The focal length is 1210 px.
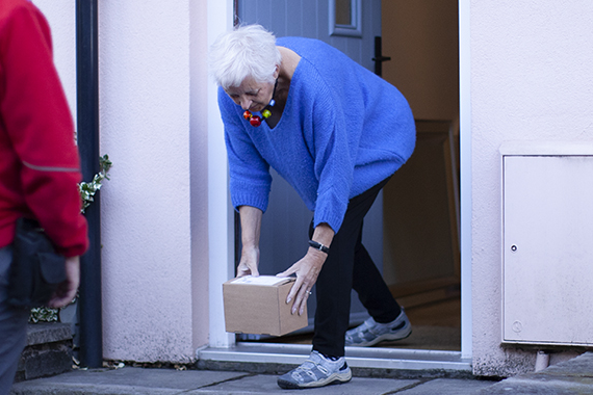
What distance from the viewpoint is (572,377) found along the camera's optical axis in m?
3.93

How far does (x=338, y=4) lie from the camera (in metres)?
6.07

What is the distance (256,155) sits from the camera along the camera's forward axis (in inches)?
182

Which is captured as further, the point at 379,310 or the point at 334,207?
the point at 379,310

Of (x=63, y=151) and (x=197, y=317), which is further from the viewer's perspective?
(x=197, y=317)

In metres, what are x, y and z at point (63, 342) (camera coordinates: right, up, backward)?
(-1.00, -0.62, -5.25)

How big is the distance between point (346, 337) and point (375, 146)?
107 centimetres

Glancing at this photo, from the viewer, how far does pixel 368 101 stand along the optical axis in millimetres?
4748

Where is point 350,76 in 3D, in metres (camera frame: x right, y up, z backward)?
(0.21, 0.47, -4.63)

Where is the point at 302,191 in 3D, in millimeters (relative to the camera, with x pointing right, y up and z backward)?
(22, 23, -4646)

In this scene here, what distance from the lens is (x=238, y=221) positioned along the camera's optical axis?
549 centimetres

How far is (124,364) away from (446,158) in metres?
3.03

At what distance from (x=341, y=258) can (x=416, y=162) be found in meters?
3.16

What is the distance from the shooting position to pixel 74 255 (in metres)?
2.80

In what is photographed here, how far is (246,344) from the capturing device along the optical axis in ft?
17.7

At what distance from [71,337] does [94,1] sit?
4.81 ft

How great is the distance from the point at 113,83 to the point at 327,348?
1604mm

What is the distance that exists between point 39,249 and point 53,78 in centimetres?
38

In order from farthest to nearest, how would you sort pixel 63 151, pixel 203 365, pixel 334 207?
pixel 203 365 → pixel 334 207 → pixel 63 151

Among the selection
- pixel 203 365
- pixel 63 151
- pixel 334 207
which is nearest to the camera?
pixel 63 151

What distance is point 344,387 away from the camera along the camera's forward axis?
4567mm

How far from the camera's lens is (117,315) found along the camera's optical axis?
17.7 feet
